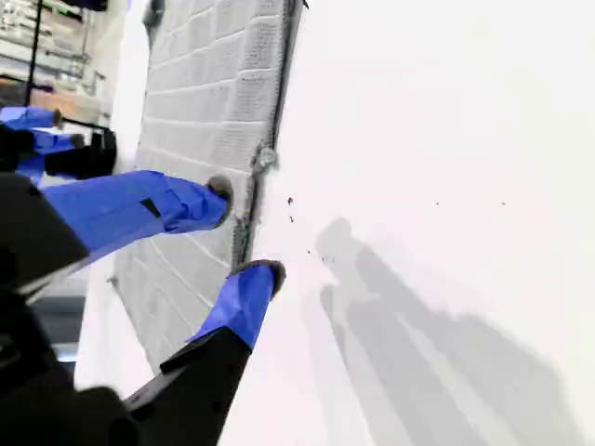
> i need the depth for the spot at column 551, row 207
Report lengths in centimeters.
9.3
> i need the depth for the spot at column 552, row 111
Report lengths in centimeters.
9.5
> i need the depth for the spot at column 452, row 39
Report lengths in centimeters.
11.9
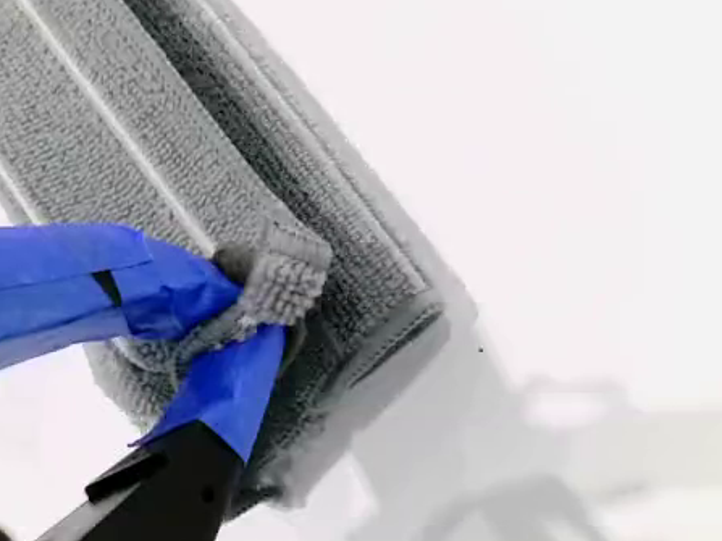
> i need the depth for the spot at column 286, row 459
Report lengths in centimeters.
18.2
> i need the depth for the spot at column 561, row 141
Report lengths in centimeters.
15.0
> i need the depth for the spot at column 422, row 346
Report lengths in centimeters.
16.6
